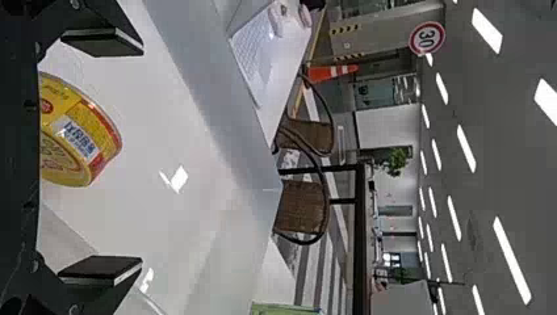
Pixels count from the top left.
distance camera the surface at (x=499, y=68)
approx. 4.08 metres
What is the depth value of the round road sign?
approx. 4.06 metres
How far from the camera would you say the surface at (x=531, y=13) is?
approx. 3.19 metres
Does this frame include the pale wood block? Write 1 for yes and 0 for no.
0
